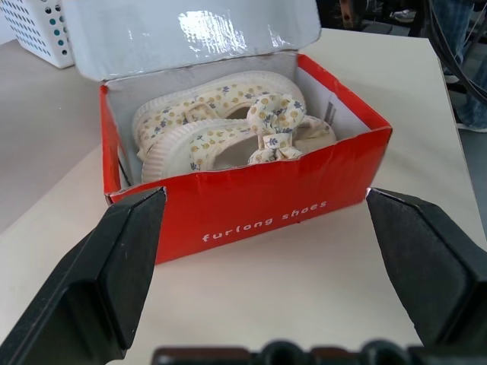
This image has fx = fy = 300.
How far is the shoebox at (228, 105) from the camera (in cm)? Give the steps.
Real size ~ 20.1 cm
Endpoints: (102, 134), (339, 81)
Apparent size = sqrt((339 - 102)**2 + (134 - 81)**2) = 243 px
Distance from the camera = focal length * real size / apparent size = 300 * 20.1 / 243 = 24.8 cm
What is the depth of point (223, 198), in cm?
18.7
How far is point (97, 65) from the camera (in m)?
0.25
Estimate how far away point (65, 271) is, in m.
0.06
